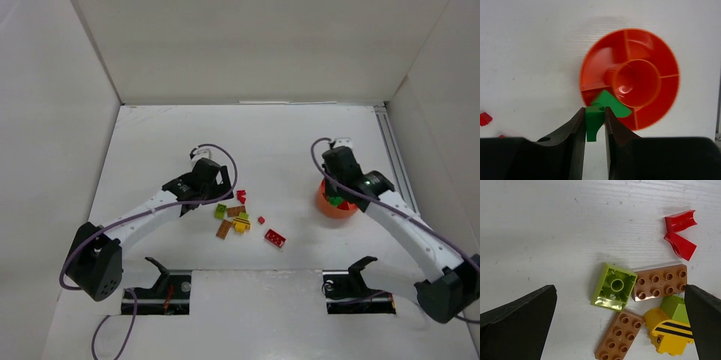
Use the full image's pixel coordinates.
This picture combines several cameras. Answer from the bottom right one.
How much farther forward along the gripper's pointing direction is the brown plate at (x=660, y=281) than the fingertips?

Approximately 5.4 cm

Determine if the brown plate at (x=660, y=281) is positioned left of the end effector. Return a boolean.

False

